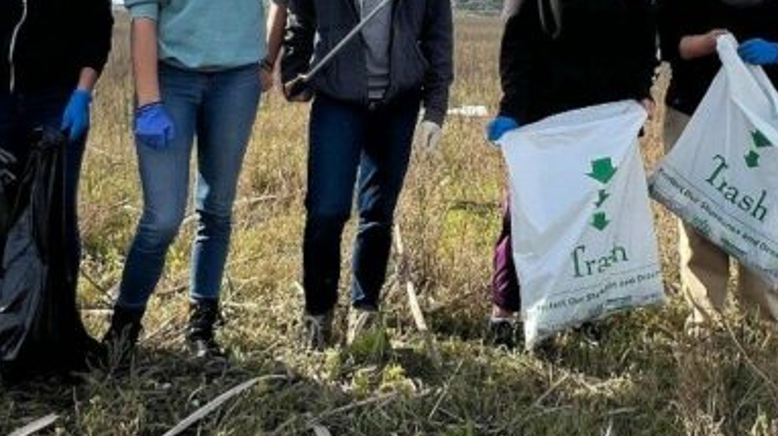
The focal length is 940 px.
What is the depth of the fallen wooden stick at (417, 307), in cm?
386.7
